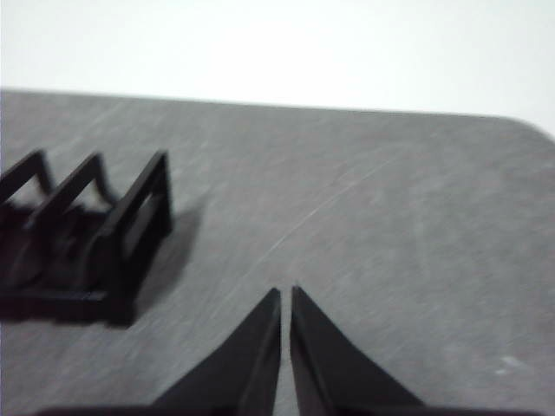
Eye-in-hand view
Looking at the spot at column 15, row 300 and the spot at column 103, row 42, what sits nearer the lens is the spot at column 15, row 300.
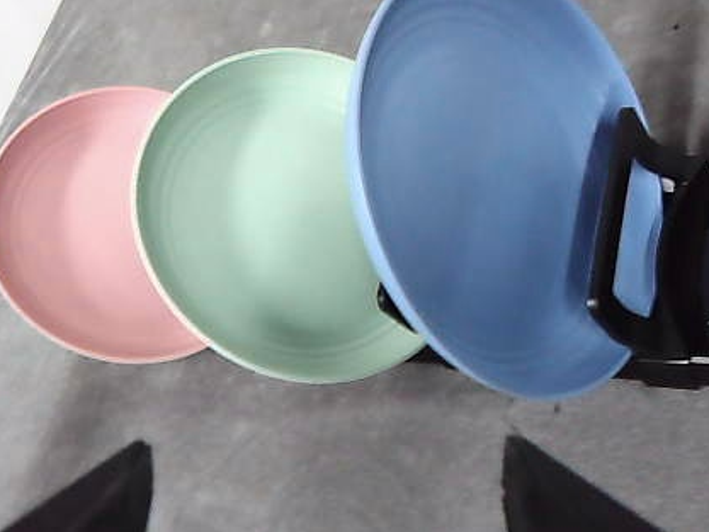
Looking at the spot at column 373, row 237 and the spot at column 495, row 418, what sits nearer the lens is the spot at column 373, row 237.
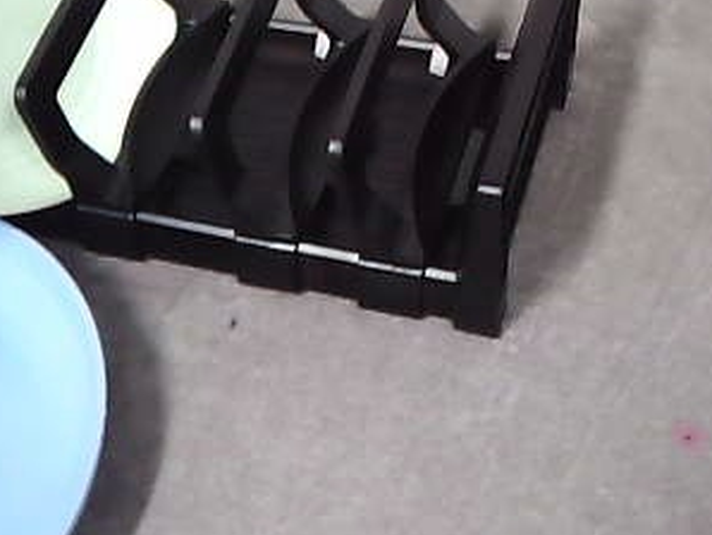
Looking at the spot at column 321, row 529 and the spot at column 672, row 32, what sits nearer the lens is the spot at column 321, row 529.
